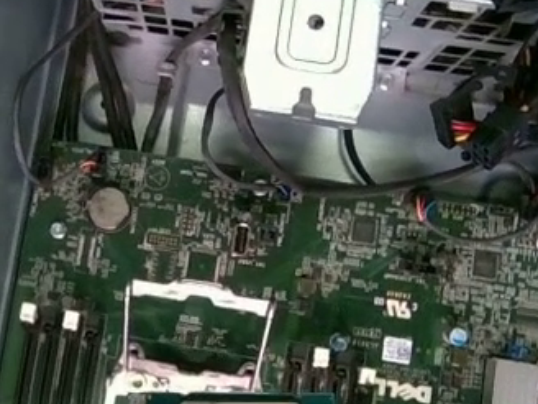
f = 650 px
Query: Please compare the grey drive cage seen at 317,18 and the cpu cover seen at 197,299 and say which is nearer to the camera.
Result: The grey drive cage
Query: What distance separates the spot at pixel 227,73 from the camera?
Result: 24.9 cm
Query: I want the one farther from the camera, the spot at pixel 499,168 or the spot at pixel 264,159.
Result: The spot at pixel 499,168
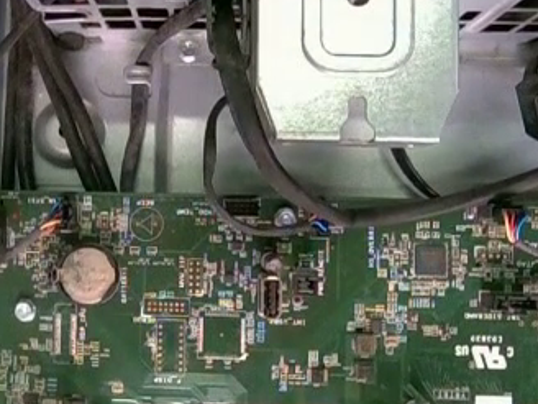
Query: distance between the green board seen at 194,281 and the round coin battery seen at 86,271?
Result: 3.9 cm
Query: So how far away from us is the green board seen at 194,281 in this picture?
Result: 23.5 cm
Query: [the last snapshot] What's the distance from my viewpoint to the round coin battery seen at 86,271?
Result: 22.5 cm
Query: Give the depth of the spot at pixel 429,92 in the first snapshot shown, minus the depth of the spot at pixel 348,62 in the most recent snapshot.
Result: 18.9 cm
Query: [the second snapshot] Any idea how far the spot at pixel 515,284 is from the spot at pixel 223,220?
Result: 10.6 cm
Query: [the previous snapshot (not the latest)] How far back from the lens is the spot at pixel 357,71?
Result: 24.4 cm
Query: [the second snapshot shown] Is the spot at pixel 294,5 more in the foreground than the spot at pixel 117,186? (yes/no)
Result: Yes
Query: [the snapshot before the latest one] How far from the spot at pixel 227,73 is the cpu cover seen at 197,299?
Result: 11.6 cm
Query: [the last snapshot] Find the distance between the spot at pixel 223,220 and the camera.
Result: 23.6 cm
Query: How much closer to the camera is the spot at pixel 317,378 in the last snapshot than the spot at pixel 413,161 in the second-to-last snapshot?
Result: 10.3 cm
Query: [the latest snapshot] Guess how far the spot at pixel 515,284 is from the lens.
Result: 24.5 cm
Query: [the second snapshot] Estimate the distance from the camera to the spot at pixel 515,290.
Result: 24.5 cm
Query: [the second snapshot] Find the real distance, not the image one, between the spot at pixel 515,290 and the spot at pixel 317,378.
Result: 7.7 cm
